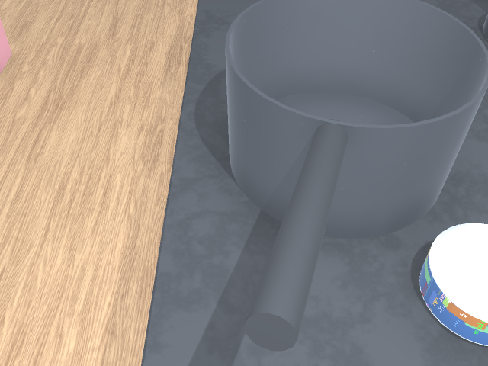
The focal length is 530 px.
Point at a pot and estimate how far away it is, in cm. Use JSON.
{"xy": [347, 84], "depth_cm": 54.3}
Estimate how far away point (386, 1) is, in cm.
47.5
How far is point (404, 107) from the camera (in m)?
0.52
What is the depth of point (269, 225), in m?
0.43
